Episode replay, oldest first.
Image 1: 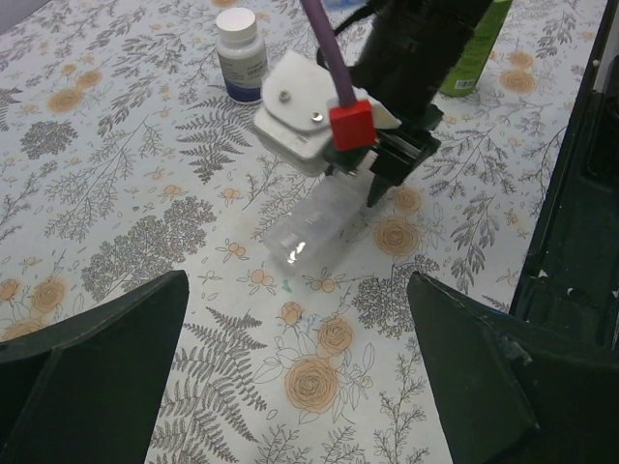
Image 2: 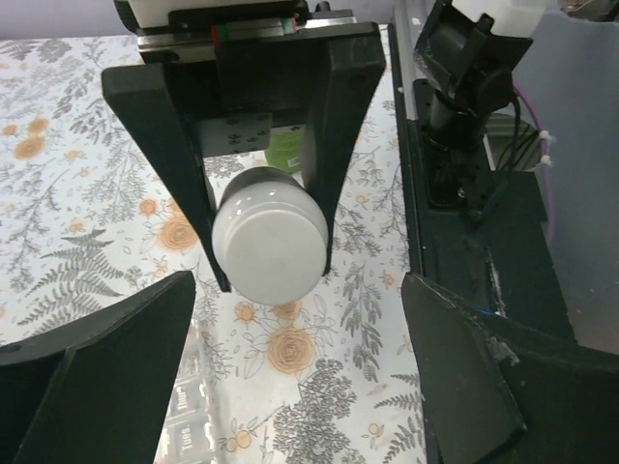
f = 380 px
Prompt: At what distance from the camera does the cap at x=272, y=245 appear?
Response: about 13.9 cm

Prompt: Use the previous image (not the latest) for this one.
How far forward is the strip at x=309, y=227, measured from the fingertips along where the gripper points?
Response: about 13.0 cm

